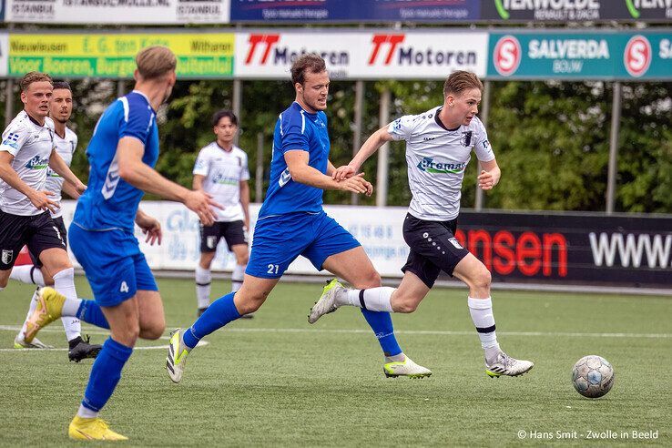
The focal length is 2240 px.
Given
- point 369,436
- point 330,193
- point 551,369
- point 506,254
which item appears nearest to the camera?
point 369,436

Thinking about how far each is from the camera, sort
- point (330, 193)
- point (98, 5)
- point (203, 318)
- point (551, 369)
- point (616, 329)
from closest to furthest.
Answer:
point (203, 318) → point (551, 369) → point (616, 329) → point (98, 5) → point (330, 193)

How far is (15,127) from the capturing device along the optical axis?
17344 mm

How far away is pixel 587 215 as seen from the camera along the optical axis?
1487 inches

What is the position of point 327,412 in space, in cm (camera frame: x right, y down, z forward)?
(-5, 114, 1346)

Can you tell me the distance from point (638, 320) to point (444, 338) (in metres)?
5.98

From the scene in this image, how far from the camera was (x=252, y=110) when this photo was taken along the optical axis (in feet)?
188

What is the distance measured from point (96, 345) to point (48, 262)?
1.04 meters

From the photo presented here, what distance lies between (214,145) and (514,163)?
33820 mm

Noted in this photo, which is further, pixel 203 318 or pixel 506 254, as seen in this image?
pixel 506 254

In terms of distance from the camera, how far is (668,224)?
37.3 meters

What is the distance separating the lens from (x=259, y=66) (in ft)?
153

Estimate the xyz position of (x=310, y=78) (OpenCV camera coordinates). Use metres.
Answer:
(-0.18, -1.00, 15.46)

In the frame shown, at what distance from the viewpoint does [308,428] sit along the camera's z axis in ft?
40.6

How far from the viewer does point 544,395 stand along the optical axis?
15.3 meters

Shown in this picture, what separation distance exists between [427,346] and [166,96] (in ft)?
32.9

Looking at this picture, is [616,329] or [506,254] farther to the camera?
[506,254]

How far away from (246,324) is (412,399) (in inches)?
420

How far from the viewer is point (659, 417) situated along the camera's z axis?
13547mm

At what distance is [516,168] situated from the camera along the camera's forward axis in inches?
2389

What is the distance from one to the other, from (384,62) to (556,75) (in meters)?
3.66

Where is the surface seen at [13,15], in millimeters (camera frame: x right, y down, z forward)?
(-7211, -4668, 50031)

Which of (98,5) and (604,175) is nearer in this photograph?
(98,5)
